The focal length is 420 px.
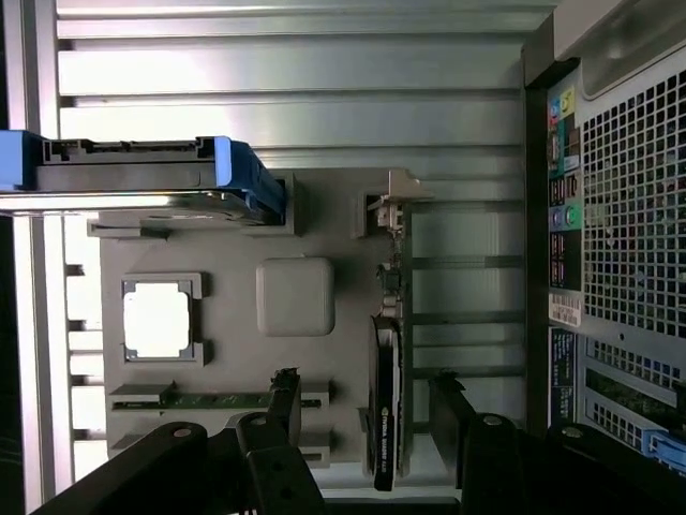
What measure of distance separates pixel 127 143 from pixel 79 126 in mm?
197

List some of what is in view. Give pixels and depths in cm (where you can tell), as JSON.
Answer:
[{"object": "gpu", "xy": [386, 401], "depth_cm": 22.2}, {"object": "pale bracket", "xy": [392, 209]}, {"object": "green memory stick", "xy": [213, 399], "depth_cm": 28.3}, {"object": "blue-edged holder", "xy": [140, 177], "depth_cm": 14.4}, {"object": "grey parts tray", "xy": [224, 268], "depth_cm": 29.2}, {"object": "processor", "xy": [158, 320], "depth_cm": 27.7}]

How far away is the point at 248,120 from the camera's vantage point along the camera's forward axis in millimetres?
297

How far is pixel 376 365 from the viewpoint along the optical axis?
8.74 inches

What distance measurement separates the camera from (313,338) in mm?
295

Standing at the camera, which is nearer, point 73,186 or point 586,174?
point 73,186

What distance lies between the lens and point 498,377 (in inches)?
11.84

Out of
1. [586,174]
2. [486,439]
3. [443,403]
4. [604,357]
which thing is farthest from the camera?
[604,357]

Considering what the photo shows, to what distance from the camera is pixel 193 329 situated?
0.288 m

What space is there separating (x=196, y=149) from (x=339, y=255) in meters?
0.161

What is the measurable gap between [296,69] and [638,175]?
220mm

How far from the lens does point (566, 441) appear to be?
9.3cm

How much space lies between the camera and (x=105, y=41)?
11.67 inches

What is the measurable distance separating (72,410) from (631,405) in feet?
1.197

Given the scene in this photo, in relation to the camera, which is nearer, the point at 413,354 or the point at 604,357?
the point at 604,357

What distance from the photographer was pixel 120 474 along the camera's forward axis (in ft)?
0.263

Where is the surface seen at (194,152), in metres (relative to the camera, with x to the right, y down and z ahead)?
(-0.051, -0.038, 0.144)

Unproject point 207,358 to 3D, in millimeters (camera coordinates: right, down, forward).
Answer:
(-92, 66, 289)
